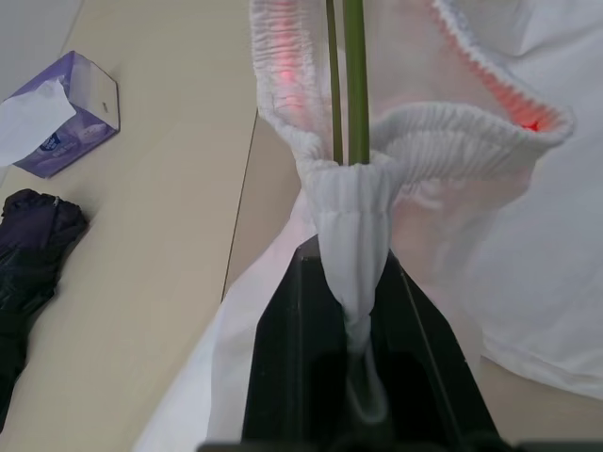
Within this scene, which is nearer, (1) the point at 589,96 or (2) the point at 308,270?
(2) the point at 308,270

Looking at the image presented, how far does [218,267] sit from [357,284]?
225 millimetres

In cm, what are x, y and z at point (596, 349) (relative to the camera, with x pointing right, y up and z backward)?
(13.7, -5.7, -16.9)

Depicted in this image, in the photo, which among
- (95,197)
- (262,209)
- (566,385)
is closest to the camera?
(566,385)

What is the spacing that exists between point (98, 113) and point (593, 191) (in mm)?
435

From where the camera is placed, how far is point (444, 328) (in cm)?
6.2

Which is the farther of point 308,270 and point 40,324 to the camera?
point 40,324

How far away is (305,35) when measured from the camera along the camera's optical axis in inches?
4.31

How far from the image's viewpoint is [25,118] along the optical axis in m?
0.382

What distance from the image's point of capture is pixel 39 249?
0.336 meters

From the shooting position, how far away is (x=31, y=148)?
15.15 inches

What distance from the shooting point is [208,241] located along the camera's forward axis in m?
0.290

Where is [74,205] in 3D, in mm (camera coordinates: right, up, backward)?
(-221, 21, -361)

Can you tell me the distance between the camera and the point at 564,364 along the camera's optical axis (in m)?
0.171

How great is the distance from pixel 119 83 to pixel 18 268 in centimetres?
25.0

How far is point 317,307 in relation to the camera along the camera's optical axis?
0.199 feet

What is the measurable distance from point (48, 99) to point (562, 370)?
0.473 m

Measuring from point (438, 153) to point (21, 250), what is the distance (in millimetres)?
376

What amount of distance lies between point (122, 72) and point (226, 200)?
0.930 ft

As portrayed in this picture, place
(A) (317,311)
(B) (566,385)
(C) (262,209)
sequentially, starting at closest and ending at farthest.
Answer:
1. (A) (317,311)
2. (B) (566,385)
3. (C) (262,209)

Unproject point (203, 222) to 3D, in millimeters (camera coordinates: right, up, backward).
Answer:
(-79, 3, -302)

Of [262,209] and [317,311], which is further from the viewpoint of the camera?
[262,209]

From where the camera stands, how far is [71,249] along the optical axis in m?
0.369
